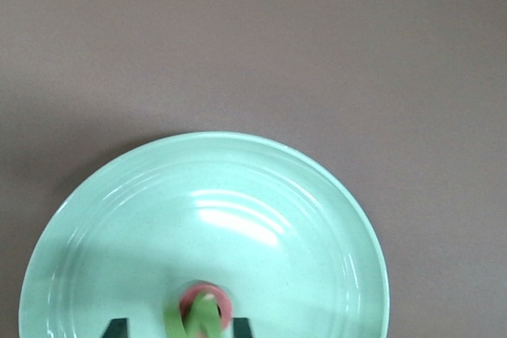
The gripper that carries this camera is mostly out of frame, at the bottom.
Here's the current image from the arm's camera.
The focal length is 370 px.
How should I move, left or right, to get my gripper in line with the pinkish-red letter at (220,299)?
Right
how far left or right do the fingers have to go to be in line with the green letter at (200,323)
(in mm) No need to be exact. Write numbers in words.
Right nine millimetres
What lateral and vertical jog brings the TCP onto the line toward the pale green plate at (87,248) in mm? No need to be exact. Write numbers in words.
Left fifty millimetres / up thirty-one millimetres
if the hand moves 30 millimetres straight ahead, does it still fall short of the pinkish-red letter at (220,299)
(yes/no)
Yes
